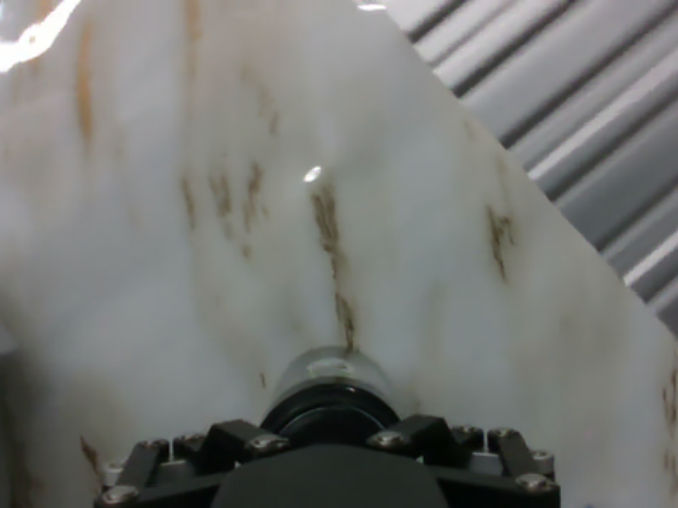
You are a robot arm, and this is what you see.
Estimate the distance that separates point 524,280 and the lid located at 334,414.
0.167 metres
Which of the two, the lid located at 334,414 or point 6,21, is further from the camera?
Point 6,21
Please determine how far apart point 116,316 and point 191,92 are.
0.131 metres
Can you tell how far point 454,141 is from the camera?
0.357 metres
